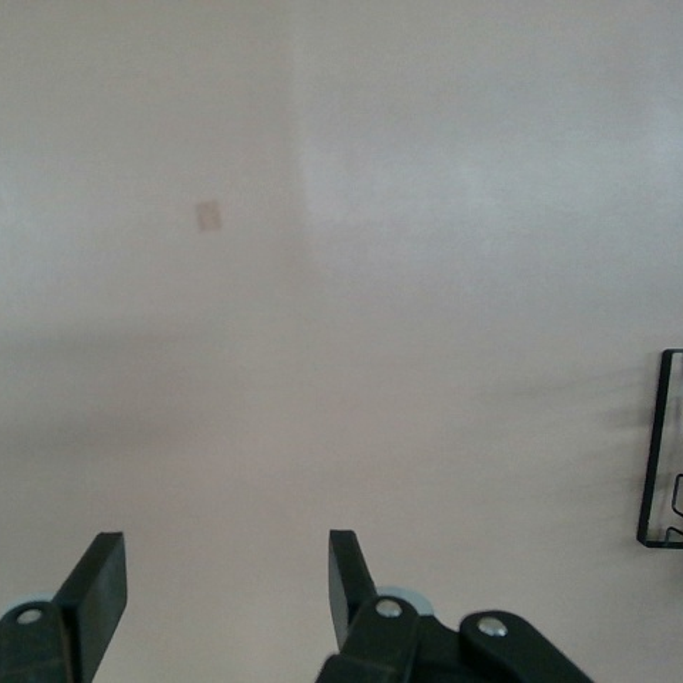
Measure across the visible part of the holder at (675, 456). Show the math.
True size ≈ 22.7 cm
Edges: (674, 349), (674, 548)
Size in the image = 548 - 349 = 199 px
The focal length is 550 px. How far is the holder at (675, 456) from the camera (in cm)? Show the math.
Distance = focal length · true size / size in the image = 550 · 22.7 / 199 = 62.7 cm
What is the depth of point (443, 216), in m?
0.56
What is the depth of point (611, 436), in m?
0.60
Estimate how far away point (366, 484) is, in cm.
61.4
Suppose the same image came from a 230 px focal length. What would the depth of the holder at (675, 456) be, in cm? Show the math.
Distance = focal length · true size / size in the image = 230 · 22.7 / 199 = 26.2 cm
